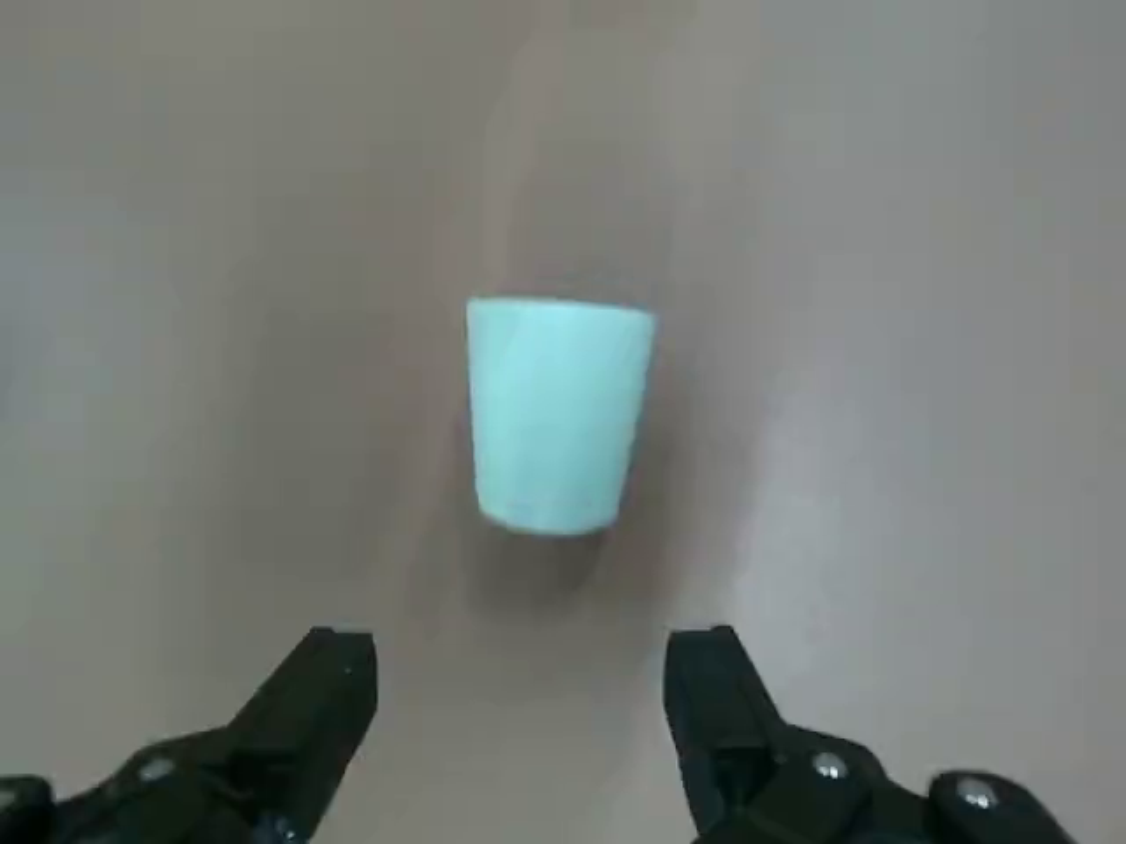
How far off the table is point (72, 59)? 0.0 cm
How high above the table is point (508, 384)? 6.2 cm
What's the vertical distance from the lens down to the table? 30.1 cm
